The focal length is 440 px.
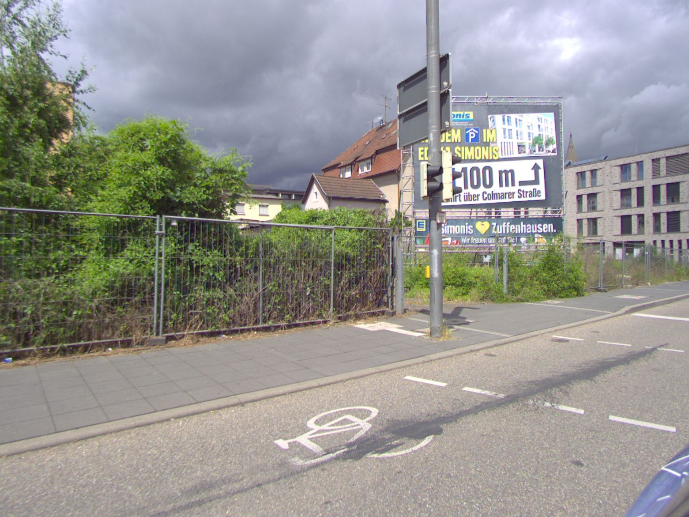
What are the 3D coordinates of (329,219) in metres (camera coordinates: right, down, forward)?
(-0.36, -0.92, 10.68)

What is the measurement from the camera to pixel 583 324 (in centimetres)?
961

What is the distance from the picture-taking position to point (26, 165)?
702 cm

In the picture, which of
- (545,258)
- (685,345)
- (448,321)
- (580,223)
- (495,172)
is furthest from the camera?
(580,223)

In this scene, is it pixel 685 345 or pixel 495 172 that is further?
pixel 495 172

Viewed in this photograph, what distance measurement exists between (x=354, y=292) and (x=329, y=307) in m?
0.72

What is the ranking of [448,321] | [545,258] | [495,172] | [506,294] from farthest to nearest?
[495,172], [545,258], [506,294], [448,321]

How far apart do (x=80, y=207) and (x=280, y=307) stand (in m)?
3.88

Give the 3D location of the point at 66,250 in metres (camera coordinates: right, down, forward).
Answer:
(-5.28, -0.15, 8.08)

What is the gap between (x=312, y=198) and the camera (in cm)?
3053

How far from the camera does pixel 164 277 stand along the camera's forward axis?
6.75 meters

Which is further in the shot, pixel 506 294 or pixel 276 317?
pixel 506 294

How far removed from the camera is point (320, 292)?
882cm

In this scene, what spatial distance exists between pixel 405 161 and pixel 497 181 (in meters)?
3.67

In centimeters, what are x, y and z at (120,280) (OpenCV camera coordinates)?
(-344, 32, 656)

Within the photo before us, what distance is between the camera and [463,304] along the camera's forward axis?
40.1 feet

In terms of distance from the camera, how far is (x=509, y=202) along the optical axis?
17.6 metres

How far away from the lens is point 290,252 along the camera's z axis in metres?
8.57

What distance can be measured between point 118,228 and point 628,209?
66741mm

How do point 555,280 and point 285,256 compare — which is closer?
point 285,256

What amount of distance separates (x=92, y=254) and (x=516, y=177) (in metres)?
15.4

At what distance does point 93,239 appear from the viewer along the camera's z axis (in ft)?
23.2

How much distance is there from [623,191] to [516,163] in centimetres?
5250
